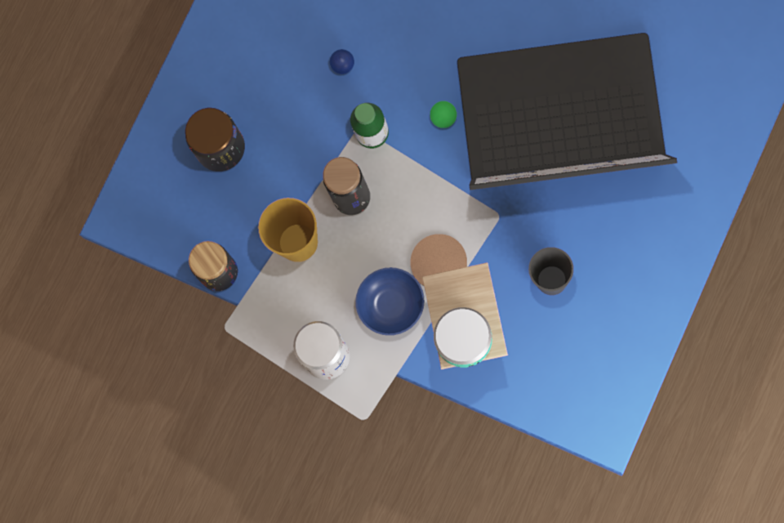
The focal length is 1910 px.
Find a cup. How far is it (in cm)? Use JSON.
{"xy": [289, 229], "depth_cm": 301.9}
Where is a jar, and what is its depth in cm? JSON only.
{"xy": [213, 265], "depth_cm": 291.8}
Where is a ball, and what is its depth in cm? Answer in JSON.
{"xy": [443, 114], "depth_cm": 299.5}
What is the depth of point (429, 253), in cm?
298.9
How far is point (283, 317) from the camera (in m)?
2.994
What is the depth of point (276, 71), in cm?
308.0
